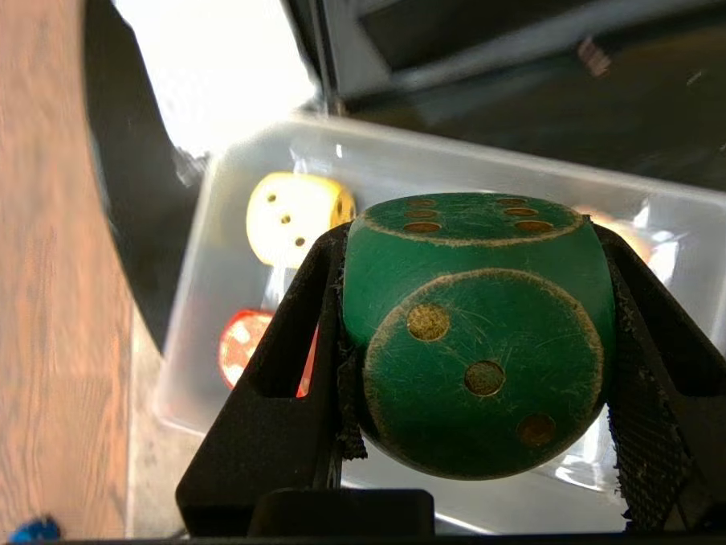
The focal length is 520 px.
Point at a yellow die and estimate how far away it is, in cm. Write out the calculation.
Position in the image: (300, 204)
Opposite edges: (252, 248), (329, 179)
Size in pixels = sqrt((329 - 252)^2 + (248 - 179)^2) = 103 px
Physical size: about 6.2 cm
Distance = focal length * physical size / size in pixels = 520 * 6.2 / 103 = 31.3 cm
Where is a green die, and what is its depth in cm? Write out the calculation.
Position in the image: (479, 288)
Opposite edges: (348, 336), (613, 336)
Size in pixels = 613 - 348 = 265 px
Physical size: about 4.3 cm
Distance = focal length * physical size / size in pixels = 520 * 4.3 / 265 = 8.4 cm
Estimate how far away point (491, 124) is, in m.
0.309
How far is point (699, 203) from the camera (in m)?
0.275
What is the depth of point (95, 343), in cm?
87.4
